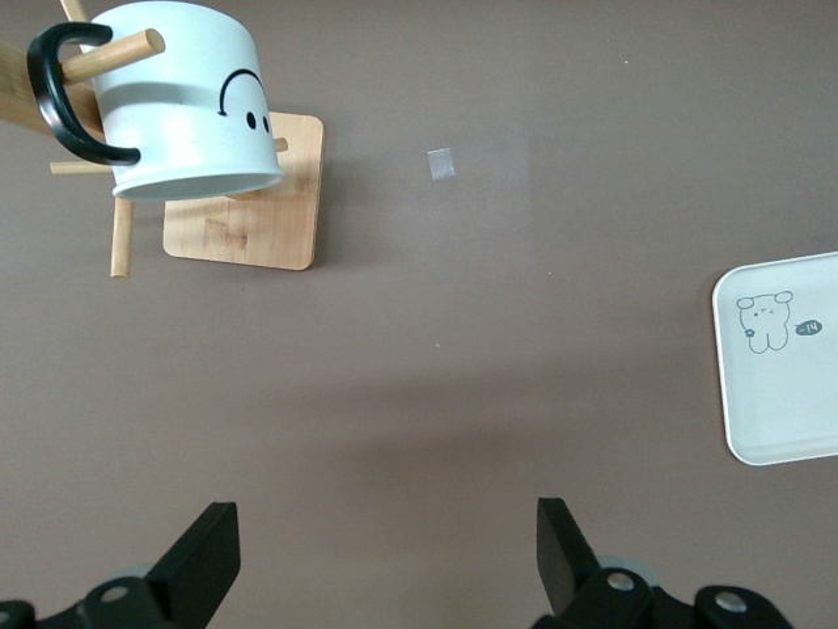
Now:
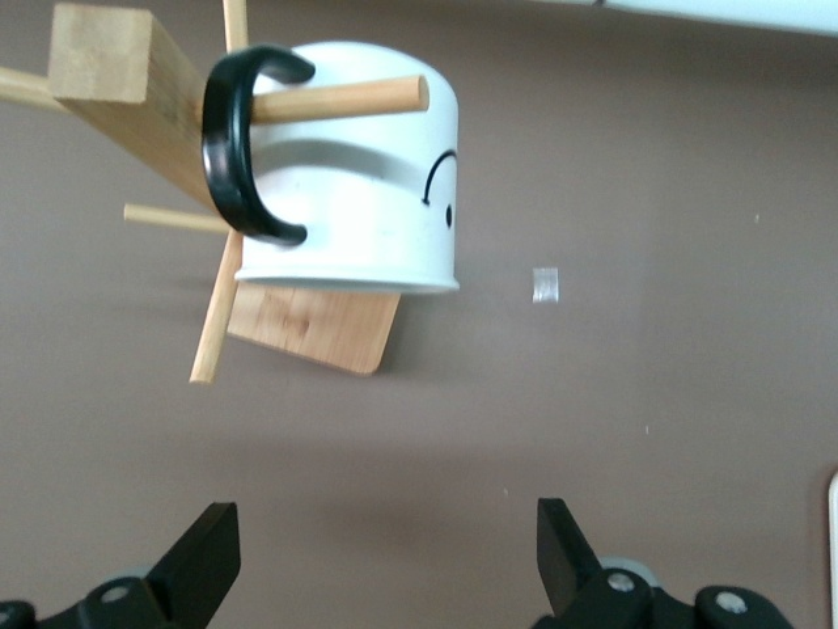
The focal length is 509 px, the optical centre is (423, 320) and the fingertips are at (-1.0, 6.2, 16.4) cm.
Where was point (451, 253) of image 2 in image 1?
[265, 148]
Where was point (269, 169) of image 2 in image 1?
[107, 113]
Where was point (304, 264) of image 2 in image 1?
[145, 174]
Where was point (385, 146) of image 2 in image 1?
[177, 78]
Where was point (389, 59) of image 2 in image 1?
[157, 13]
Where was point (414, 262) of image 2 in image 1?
[225, 159]
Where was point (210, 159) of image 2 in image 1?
[47, 114]
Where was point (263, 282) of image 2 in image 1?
[129, 194]
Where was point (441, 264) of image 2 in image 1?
[251, 156]
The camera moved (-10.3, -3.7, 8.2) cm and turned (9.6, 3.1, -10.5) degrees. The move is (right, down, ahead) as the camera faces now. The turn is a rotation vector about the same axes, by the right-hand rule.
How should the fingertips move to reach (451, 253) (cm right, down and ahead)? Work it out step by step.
In image 1: (265, 148)
Lens distortion: small
Corrected for the turn = (265, 148) rotated by (-9.6, -3.1, 10.5) degrees = (268, 209)
Shift in x = 268 − 451 = -183 px
Pixels from centre = 268 − 423 = -155 px
Depth = (focal length × move right − pixels from centre × move ahead) / shift = (509 × (-10.3) − (-155) × 8.2) / (-183) = (-5242.7 − (-1271)) / (-183) = -3971.7 / (-183) = 21.7 cm
Right of the camera = (x − centre x) × depth / focal length = (451 − 423) × 21.7 / 509 = 1.2 cm
Down from the camera = (y − centre y) × depth / focal length = (253 − 320) × 21.7 / 509 = -2.9 cm
From the fingertips = (right, down, depth) − fingertips = (1.2, -2.9, 21.7) − (-1.0, 6.2, 16.4) = (2.2, -9.1, 5.3) cm
Between the fingers? no
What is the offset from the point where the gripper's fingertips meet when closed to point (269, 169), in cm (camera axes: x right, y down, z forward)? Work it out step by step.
In image 1: (107, 113)
Lens distortion: small
Corrected for the turn = (107, 113) rotated by (-9.6, -3.1, 10.5) degrees = (123, 148)
Shift in x = 123 − 269 = -146 px
Pixels from centre = 123 − 423 = -300 px
Depth = (focal length × move right − pixels from centre × move ahead) / shift = (509 × (-10.3) − (-300) × 8.2) / (-146) = (-5242.7 − (-2460)) / (-146) = -2782.7 / (-146) = 19.1 cm
Right of the camera = (x − centre x) × depth / focal length = (269 − 423) × 19.1 / 509 = -5.8 cm
Down from the camera = (y − centre y) × depth / focal length = (169 − 320) × 19.1 / 509 = -5.7 cm
From the fingertips = (right, down, depth) − fingertips = (-5.8, -5.7, 19.1) − (-1.0, 6.2, 16.4) = (-4.8, -11.9, 2.7) cm
Between the fingers? no
